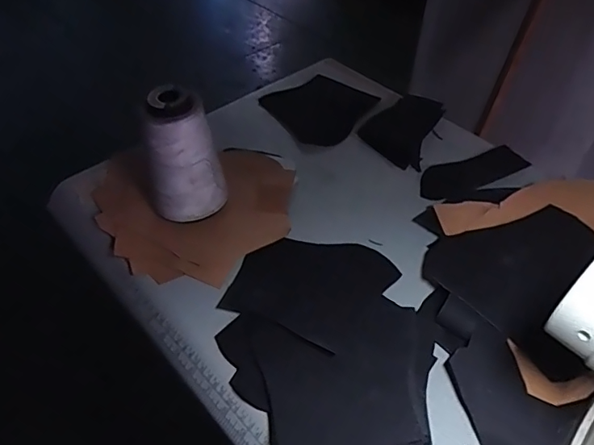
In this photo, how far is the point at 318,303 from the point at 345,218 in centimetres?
13.0

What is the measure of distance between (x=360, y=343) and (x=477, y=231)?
183 mm

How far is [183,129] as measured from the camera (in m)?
0.47

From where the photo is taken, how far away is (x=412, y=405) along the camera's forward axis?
404 mm

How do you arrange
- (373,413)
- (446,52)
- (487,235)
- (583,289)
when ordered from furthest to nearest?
1. (446,52)
2. (487,235)
3. (373,413)
4. (583,289)

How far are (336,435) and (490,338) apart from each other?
16.4 centimetres

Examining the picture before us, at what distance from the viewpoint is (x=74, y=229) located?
0.54 m

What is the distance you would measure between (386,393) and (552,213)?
283mm

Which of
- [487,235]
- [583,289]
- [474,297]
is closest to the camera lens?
[583,289]

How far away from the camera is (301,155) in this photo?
0.65m

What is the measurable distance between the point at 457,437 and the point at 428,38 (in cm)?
110.2

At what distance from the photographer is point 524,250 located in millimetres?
499

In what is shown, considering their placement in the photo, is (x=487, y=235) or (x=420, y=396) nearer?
(x=420, y=396)

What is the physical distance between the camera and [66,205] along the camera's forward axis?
56.1cm

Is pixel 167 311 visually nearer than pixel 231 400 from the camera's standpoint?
No

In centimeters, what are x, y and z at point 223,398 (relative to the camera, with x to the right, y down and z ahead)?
(-6.5, 15.6, 43.0)

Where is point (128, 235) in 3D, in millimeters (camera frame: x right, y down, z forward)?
(-185, 15, 534)

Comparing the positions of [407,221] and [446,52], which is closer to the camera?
[407,221]

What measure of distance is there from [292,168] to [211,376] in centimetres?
28.6

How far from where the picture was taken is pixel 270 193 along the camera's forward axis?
0.59m

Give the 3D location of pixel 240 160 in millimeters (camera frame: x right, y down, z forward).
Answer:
(-74, -81, 629)

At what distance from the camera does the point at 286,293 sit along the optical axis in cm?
48.7

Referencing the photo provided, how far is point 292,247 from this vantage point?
0.54 m
